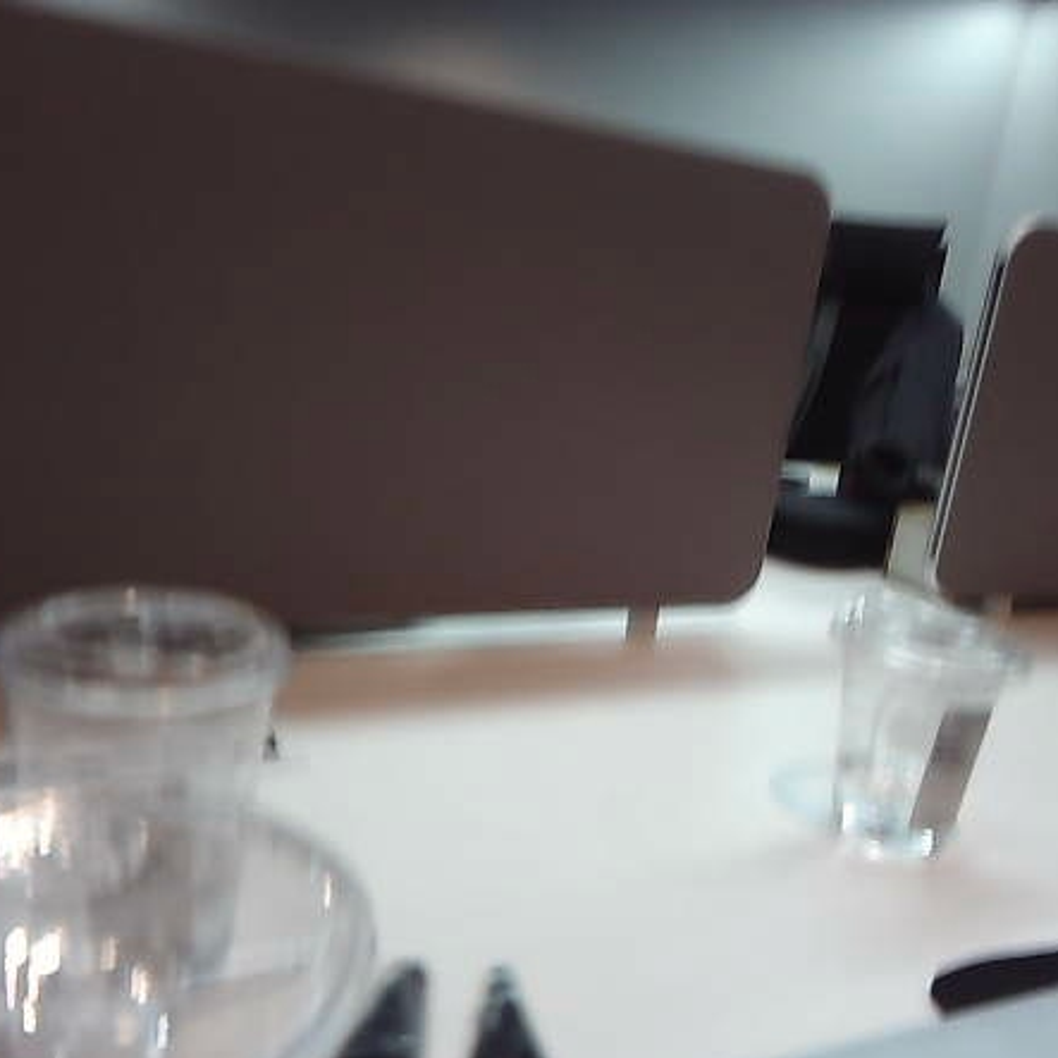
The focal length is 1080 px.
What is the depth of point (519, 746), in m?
0.642
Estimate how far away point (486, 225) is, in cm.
67.3
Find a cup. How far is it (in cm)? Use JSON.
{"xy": [925, 667], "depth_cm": 52.4}
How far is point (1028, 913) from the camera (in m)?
0.525
